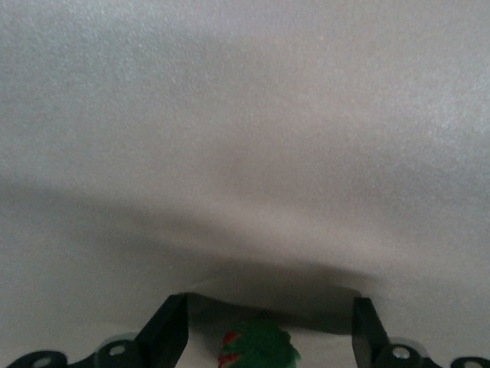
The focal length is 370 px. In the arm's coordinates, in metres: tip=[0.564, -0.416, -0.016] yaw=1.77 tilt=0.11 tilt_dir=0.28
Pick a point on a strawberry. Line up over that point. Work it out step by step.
Strawberry: pixel (257, 359)
Where the gripper would land: (269, 324)
Offset right in the image ≈ -0.002 m
Offset up in the image ≈ 0.009 m (measured in the arm's xy plane; from this camera angle, the point appears below the landing spot)
Image right, in the arm's axes = (cos(yaw), sin(yaw)) = (cos(1.77), sin(1.77)) = (-0.198, 0.980)
Image up, in the arm's axes = (-sin(yaw), cos(yaw)) = (-0.980, -0.198)
Move = offset right × image right + offset up × image up = -0.002 × (-0.198, 0.980) + 0.009 × (-0.980, -0.198) = (-0.008, -0.004) m
Goal = tip + move = (0.564, -0.416) + (-0.008, -0.004) = (0.556, -0.420) m
Distance to move = √((-0.008)² + (-0.004)²) = 0.009 m
Lined up before the move (within 0.02 m)? 0.009 < 0.02, so yes
